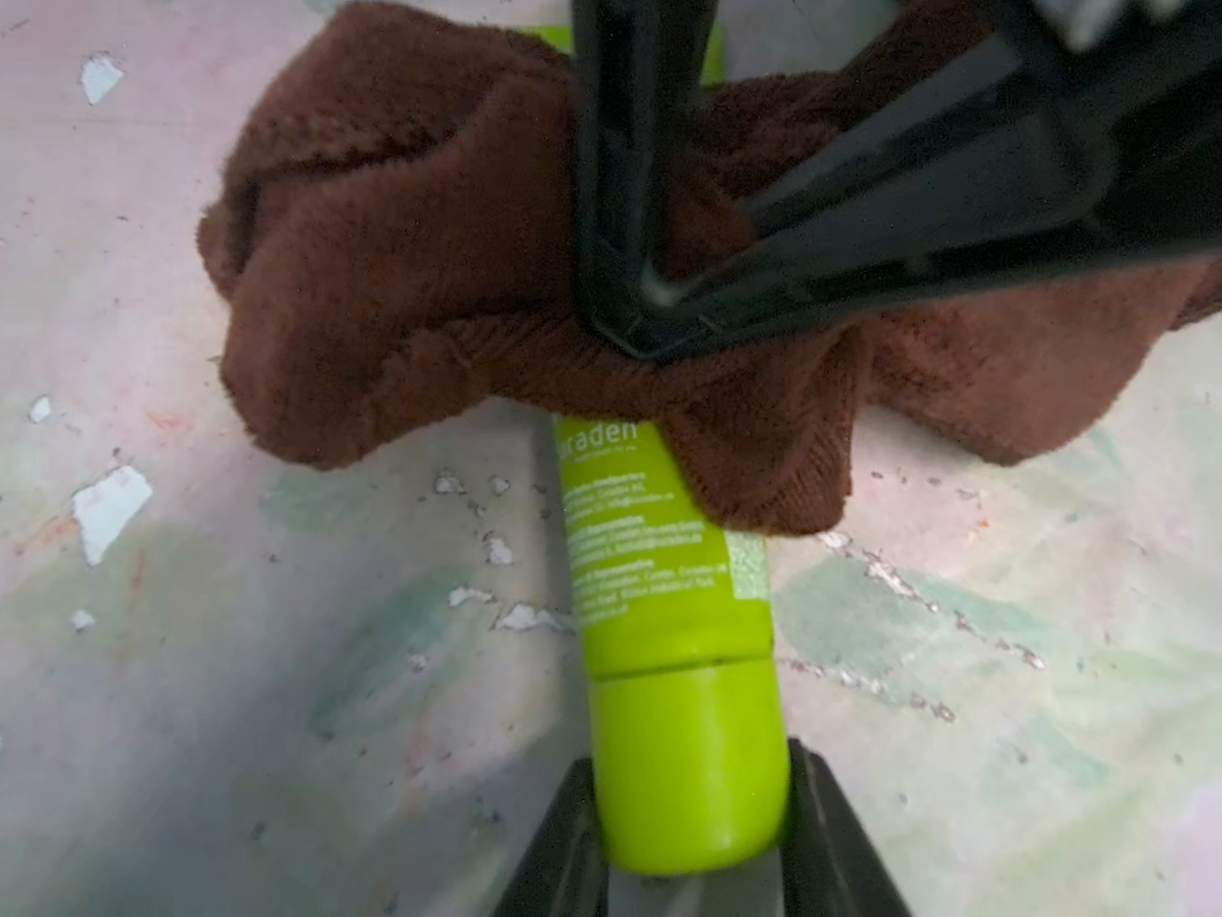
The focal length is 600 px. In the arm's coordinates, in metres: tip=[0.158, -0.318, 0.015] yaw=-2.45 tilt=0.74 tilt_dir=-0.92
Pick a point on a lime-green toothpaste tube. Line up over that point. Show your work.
Lime-green toothpaste tube: pixel (662, 556)
Where the gripper would land: (696, 755)
Error right in the picture ~ -0.005 m
Error up in the picture ~ 0.027 m
Picture right, in the arm's axes = (cos(yaw), sin(yaw)) = (cos(-2.45), sin(-2.45)) = (-0.770, -0.638)
Picture up, in the arm's axes = (-sin(yaw), cos(yaw)) = (0.638, -0.770)
Move = error right * picture right + error up * picture up = -0.005 * (-0.770, -0.638) + 0.027 * (0.638, -0.770) = (0.021, -0.018) m
New position = tip + move = (0.158, -0.318) + (0.021, -0.018) = (0.179, -0.336) m
Length of the move = sqrt(0.021**2 + (-0.018)**2) = 0.028 m
Lined up before the move (within 0.02 m)? 0.028 >= 0.02, so no
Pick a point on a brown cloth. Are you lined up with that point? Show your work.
Brown cloth: pixel (413, 252)
Where the gripper would land: (696, 755)
Error right in the picture ~ -0.035 m
Error up in the picture ~ 0.060 m
Picture right, in the arm's axes = (cos(yaw), sin(yaw)) = (cos(-2.45), sin(-2.45)) = (-0.770, -0.638)
Picture up, in the arm's axes = (-sin(yaw), cos(yaw)) = (0.638, -0.770)
Move = error right * picture right + error up * picture up = -0.035 * (-0.770, -0.638) + 0.060 * (0.638, -0.770) = (0.065, -0.024) m
New position = tip + move = (0.158, -0.318) + (0.065, -0.024) = (0.223, -0.342) m
Length of the move = sqrt(0.065**2 + (-0.024)**2) = 0.069 m
Lined up (within 0.02 m)? 0.069 >= 0.02, so no
